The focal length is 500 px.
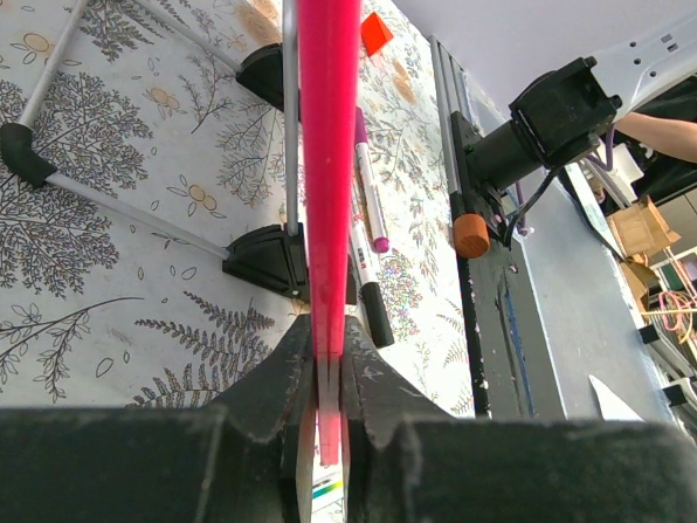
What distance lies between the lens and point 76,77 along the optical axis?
0.751 feet

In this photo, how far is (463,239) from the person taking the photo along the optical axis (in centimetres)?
44.6

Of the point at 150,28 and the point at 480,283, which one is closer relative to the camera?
the point at 150,28

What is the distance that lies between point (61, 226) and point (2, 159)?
0.03m

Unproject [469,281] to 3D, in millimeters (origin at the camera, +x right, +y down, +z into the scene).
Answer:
(105, 17, 442)

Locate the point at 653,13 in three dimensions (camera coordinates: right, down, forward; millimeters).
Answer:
(452, -368, 754)

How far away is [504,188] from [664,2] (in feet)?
1.46

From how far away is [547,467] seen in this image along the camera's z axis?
33 millimetres

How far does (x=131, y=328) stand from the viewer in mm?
190

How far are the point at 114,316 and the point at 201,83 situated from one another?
0.551 feet

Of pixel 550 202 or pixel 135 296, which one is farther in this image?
pixel 550 202

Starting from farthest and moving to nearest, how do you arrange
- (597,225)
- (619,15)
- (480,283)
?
(597,225)
(619,15)
(480,283)

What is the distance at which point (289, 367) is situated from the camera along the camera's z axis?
0.10m

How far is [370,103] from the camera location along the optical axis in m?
0.47

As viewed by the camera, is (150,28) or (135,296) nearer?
(135,296)

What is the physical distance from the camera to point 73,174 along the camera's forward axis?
20.3 centimetres

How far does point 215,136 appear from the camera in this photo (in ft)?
0.93

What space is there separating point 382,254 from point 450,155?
0.25 meters

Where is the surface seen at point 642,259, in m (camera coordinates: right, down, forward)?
(1.914, -0.015, 3.308)

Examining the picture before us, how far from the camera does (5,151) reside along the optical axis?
182 millimetres

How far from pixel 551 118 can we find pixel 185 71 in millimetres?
366

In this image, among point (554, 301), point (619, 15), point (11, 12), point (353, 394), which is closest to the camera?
point (353, 394)

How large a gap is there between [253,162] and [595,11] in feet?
2.28
